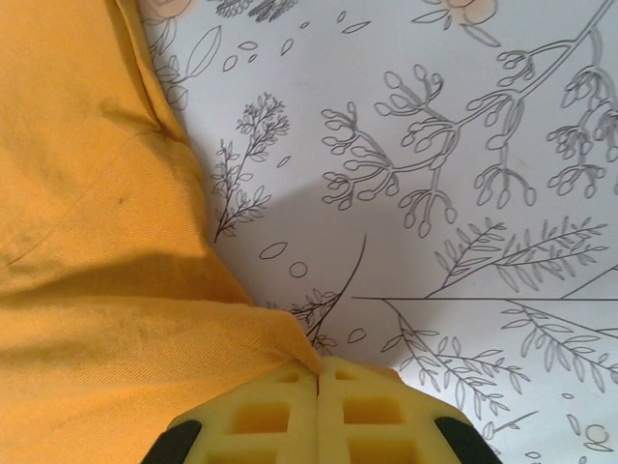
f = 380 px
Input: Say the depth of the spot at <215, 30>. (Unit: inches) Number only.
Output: 5
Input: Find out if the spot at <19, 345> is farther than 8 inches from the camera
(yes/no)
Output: no
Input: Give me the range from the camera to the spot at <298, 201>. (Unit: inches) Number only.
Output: 5
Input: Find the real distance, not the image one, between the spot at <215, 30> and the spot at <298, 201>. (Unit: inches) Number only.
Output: 3
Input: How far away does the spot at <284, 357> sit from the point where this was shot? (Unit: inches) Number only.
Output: 4
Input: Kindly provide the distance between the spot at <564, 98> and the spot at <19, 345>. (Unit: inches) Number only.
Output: 8
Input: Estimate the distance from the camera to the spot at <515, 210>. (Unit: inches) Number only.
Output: 5
